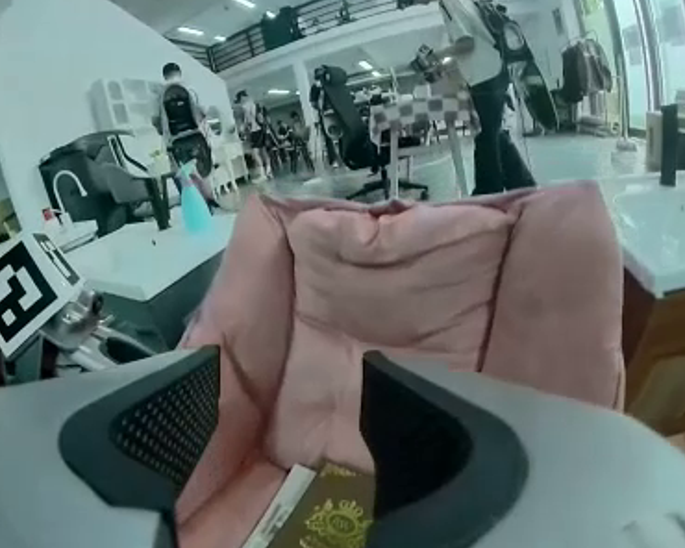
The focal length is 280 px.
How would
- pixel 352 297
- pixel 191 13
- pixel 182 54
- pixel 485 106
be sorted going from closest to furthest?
1. pixel 352 297
2. pixel 485 106
3. pixel 182 54
4. pixel 191 13

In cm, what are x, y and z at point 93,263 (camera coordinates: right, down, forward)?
(-65.5, 0.3, 57.4)

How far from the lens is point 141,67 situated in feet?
8.17

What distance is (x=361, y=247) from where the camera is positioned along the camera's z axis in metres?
0.43

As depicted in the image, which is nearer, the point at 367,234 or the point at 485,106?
the point at 367,234

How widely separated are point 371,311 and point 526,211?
0.27 m

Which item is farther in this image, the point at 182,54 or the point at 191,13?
the point at 191,13

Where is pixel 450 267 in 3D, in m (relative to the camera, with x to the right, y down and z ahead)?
(0.151, -0.006, 0.389)

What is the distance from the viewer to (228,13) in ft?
14.90

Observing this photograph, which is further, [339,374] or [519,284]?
[339,374]

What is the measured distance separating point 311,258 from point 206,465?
41.4 cm

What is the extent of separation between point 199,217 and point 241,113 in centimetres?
433.5

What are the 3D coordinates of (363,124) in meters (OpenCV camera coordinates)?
(0.197, -1.160, 2.007)

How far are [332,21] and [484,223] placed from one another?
6.85 meters

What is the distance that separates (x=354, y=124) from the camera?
1.90m

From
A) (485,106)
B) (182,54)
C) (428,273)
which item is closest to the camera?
(428,273)

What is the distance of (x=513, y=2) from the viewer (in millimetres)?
3389

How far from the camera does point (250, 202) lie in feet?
1.81

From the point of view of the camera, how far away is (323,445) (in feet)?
1.61

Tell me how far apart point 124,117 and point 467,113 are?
3484 millimetres

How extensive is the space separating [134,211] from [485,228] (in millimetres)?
2073

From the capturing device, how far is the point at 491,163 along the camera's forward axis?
5.049 ft

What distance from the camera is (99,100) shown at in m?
2.02
